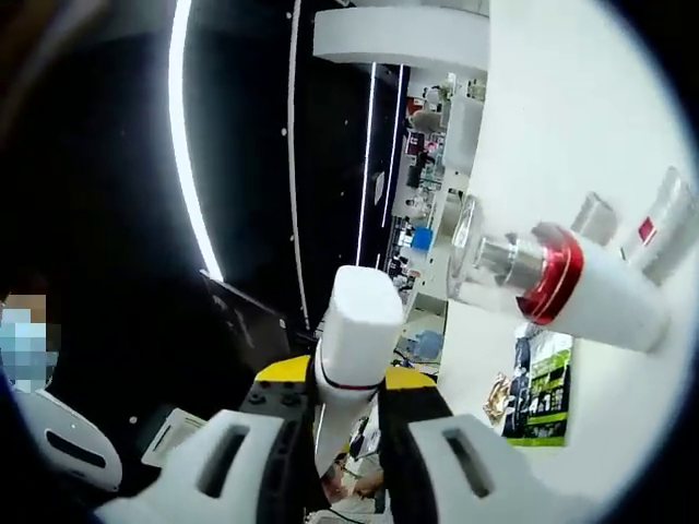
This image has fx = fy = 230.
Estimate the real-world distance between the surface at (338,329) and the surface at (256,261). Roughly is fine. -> 114 inches
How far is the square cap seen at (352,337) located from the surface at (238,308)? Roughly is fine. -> 25 inches
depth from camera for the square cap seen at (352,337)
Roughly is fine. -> 3 inches
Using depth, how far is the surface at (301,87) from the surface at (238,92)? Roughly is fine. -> 40 inches
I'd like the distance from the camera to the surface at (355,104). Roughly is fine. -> 131 inches
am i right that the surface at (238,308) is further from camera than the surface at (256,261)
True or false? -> false
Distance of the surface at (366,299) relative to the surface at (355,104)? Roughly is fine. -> 168 inches
